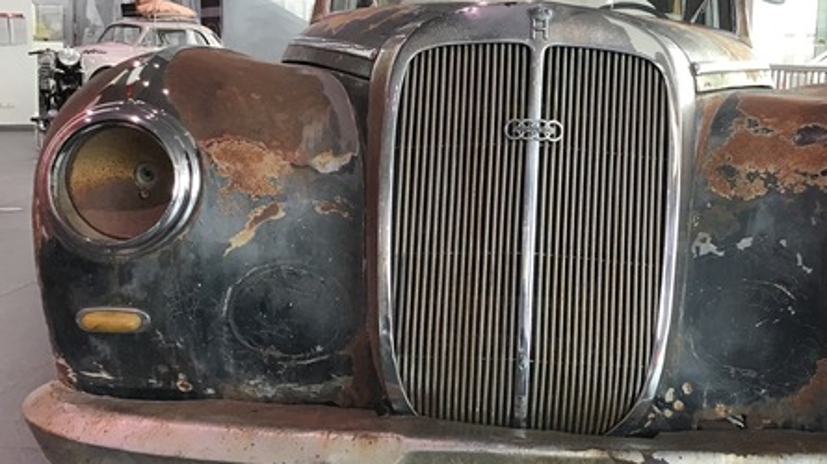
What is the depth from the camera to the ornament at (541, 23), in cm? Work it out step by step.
Opposite edges: (541, 5), (541, 40)
True size parallel to the image plane ≈ 6.0 cm
Apparent size = 40 − 5 = 35 px
Focal length ≈ 980 px
Depth = focal length × true size / apparent size = 980 × 6.0 / 35 = 168.0 cm
